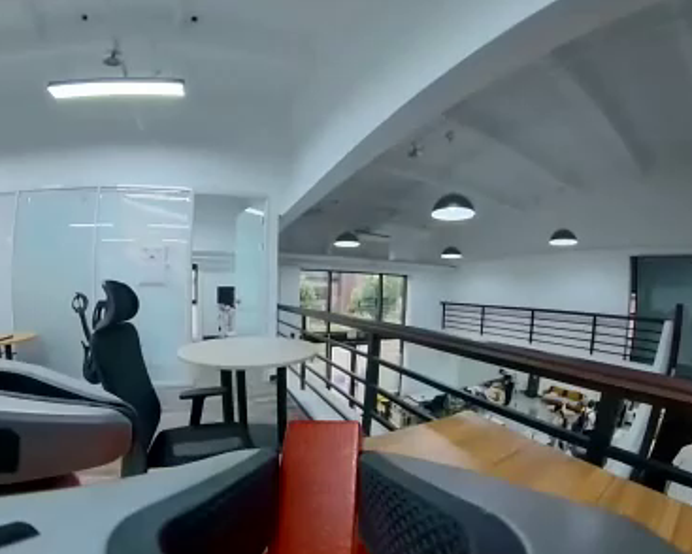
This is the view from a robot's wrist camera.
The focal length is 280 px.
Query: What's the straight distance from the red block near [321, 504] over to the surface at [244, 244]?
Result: Roughly 4.22 metres in a straight line.
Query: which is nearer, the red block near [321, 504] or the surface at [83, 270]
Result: the red block near [321, 504]
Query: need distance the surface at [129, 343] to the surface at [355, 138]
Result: About 1.82 metres apart.
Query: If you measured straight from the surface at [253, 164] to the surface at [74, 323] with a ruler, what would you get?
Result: Roughly 2.89 metres.
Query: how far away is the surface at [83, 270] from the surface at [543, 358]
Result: About 4.00 metres.
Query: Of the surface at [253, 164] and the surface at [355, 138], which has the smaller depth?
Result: Should be the surface at [355, 138].
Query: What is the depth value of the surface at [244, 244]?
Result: The depth is 4.00 metres.
